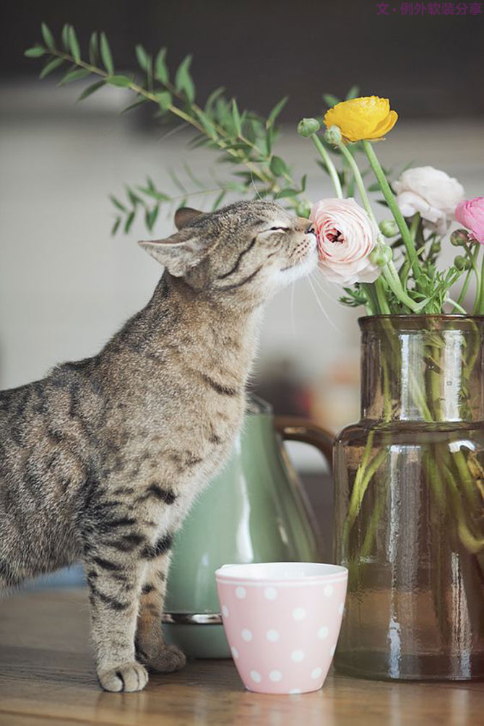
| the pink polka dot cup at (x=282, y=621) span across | 8.7 cm. |
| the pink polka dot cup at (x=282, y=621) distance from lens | 96.3 cm. |
